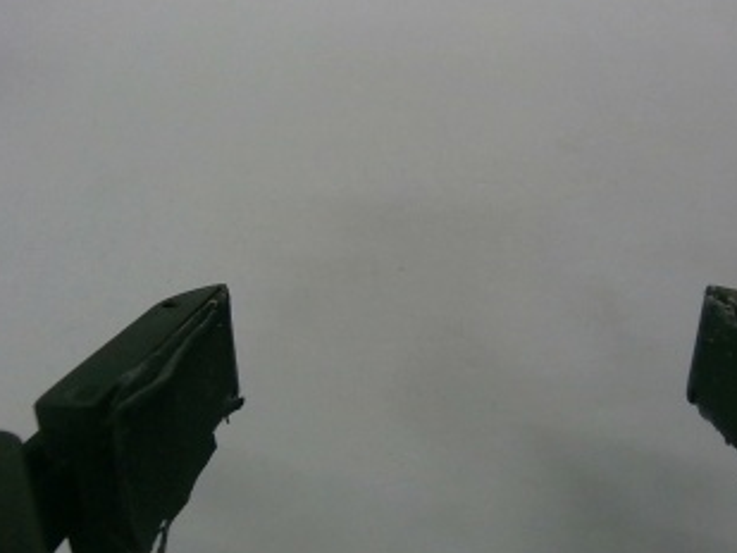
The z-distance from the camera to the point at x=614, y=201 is 16.8 cm.
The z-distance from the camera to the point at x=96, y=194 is 20.2 cm.
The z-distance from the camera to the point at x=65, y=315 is 17.4 cm.
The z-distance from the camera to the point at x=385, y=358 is 14.9 cm.
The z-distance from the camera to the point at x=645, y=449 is 12.6 cm.
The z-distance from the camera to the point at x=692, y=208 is 16.2 cm.
